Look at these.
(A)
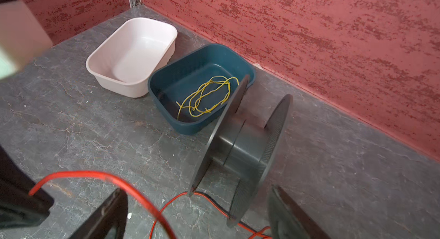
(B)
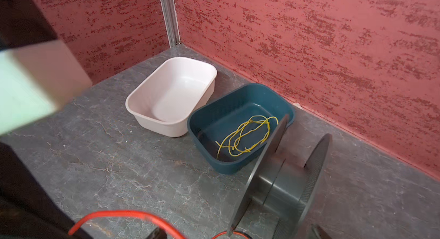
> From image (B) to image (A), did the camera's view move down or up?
down
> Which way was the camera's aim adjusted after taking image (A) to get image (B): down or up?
up
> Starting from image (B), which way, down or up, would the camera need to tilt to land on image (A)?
down
